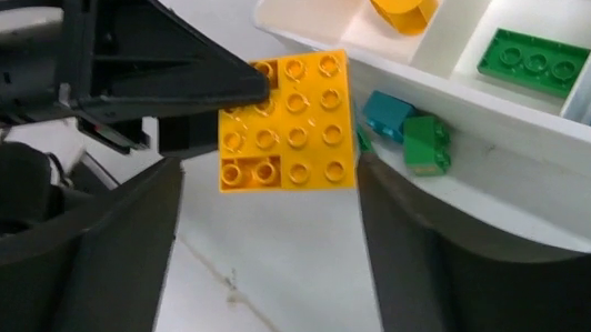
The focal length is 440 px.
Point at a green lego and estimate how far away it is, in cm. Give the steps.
Position in the image: (427, 134)
Edges: (425, 116), (428, 175)
Span in the image = sqrt((428 - 425)**2 + (175 - 116)**2) = 59 px
Actual span ~ 3.9 cm
Distance from the camera = focal length * actual span / span in the image = 440 * 3.9 / 59 = 29.1 cm
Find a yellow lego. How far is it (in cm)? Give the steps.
Position in the image: (288, 142)
Edges: (219, 124), (351, 119)
Span in the image = sqrt((351 - 219)**2 + (124 - 119)**2) = 132 px
Actual span ~ 6.3 cm
Distance from the camera = focal length * actual span / span in the image = 440 * 6.3 / 132 = 21.0 cm
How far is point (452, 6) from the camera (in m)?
0.28
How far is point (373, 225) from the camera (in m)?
0.12
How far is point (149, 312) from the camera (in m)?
0.11
